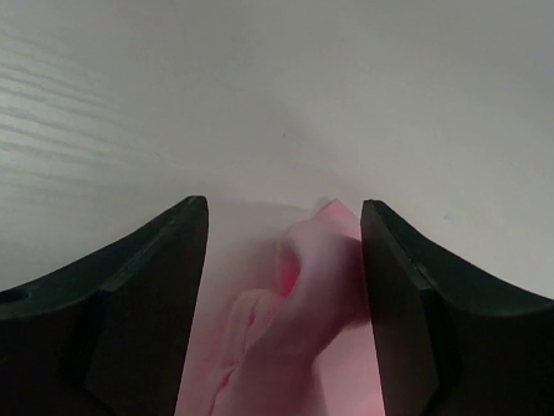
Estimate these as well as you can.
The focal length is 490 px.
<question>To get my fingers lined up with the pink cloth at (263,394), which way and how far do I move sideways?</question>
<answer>0.5 centimetres left</answer>
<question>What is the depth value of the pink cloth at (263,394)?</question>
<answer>13.6 centimetres</answer>
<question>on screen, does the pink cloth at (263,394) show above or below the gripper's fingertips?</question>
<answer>below</answer>
